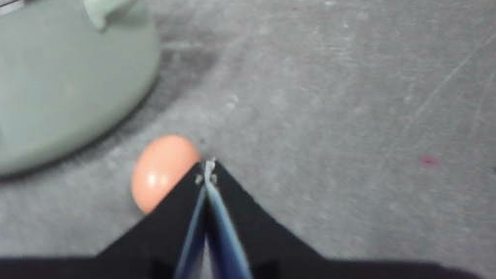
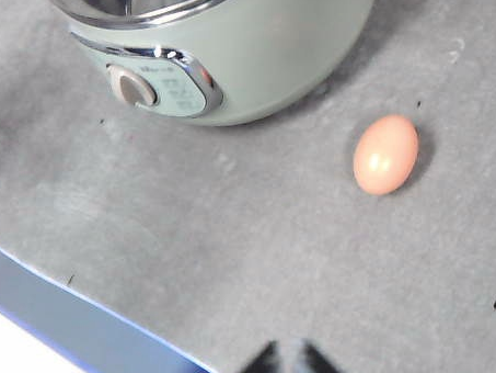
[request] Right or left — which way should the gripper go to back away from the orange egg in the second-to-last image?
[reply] Right
